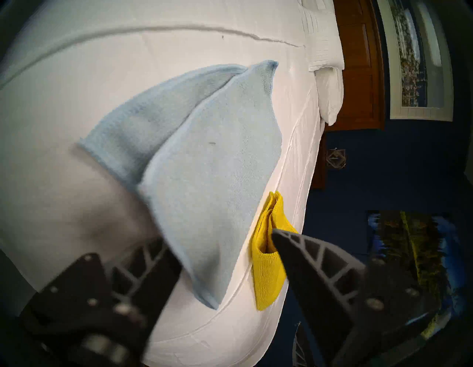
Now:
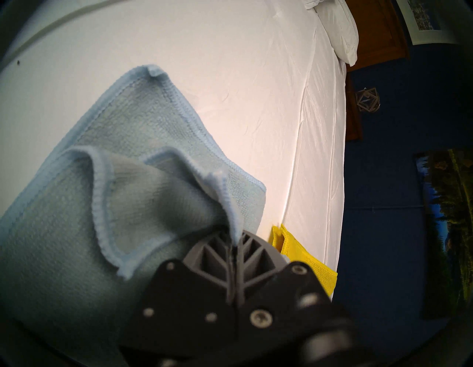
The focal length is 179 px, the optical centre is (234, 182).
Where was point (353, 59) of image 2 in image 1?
[332, 120]
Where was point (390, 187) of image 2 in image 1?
[342, 233]
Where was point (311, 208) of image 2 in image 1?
[286, 204]
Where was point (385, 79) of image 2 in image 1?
[355, 144]
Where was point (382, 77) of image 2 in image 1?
[352, 141]
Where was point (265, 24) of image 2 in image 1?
[284, 75]
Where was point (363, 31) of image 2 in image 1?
[348, 100]
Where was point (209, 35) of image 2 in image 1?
hidden
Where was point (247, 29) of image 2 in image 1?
[276, 75]
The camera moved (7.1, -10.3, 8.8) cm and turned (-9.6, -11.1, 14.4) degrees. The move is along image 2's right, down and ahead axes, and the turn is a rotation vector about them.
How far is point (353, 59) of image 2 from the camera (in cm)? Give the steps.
In image 1: (332, 120)
Lens distortion: too large to triangulate
Depth by eye ≈ 90.0 cm
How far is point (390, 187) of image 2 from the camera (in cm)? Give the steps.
In image 1: (342, 233)
Lens distortion: too large to triangulate
Depth by eye ≈ 117.1 cm
